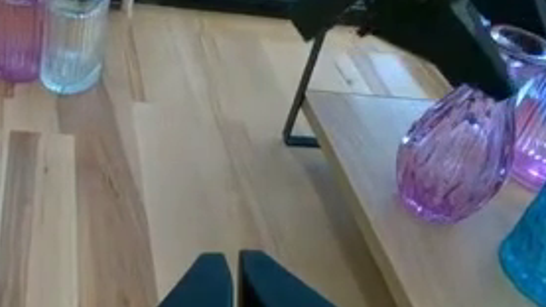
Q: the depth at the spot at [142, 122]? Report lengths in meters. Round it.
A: 0.47 m.
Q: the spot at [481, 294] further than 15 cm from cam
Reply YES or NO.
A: YES.
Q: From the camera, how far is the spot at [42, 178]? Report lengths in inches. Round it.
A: 16 in.
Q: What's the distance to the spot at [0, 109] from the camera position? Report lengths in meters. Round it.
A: 0.44 m.
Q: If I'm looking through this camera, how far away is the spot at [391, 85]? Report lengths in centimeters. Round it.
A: 62 cm.
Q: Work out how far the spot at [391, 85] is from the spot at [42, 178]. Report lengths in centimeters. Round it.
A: 35 cm.
